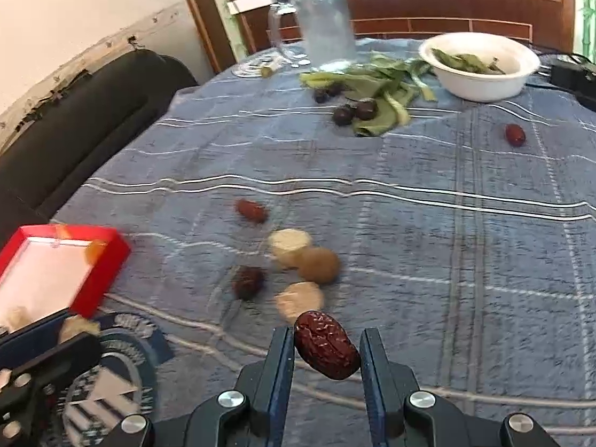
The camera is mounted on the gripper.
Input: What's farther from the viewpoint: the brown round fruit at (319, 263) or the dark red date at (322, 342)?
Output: the brown round fruit
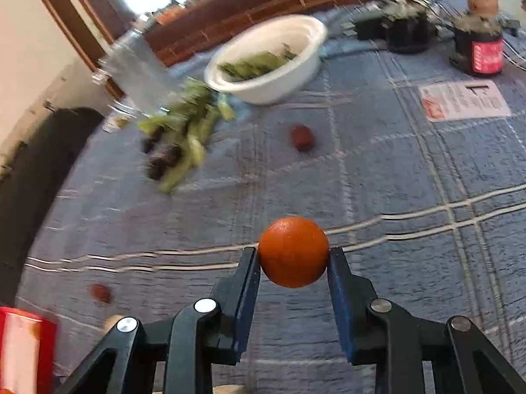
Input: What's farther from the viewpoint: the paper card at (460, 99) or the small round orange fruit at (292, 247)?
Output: the paper card
